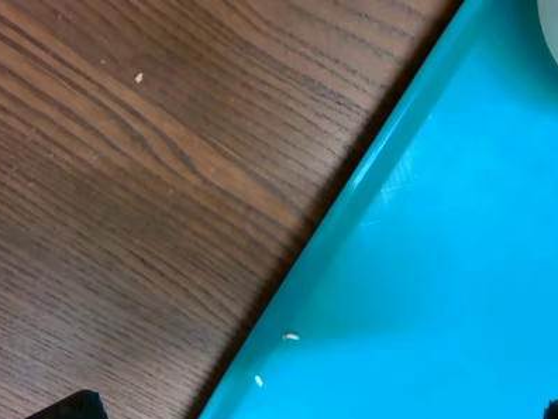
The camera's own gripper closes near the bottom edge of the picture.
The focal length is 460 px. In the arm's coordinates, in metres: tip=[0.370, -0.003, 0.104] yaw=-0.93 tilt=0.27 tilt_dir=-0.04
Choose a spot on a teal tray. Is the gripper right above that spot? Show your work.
Teal tray: at (536, 267)
Going straight down, the gripper lands at: (279, 271)
Gap right in the image ≈ 0.120 m
Gap up in the image ≈ -0.001 m
Image right, in the arm's axes = (cos(yaw), sin(yaw)) = (cos(-0.93), sin(-0.93)) = (0.598, -0.802)
Image up, in the arm's axes = (-sin(yaw), cos(yaw)) = (0.802, 0.598)
Move = gap right * image right + gap up * image up = 0.120 * (0.598, -0.802) + (-0.001) * (0.802, 0.598) = (0.071, -0.097) m
New position = tip + move = (0.370, -0.003) + (0.071, -0.097) = (0.441, -0.100) m
Length of the move = sqrt(0.071^2 + (-0.097)^2) = 0.120 m
Lined up (within 0.02 m)? 0.120 >= 0.02, so no
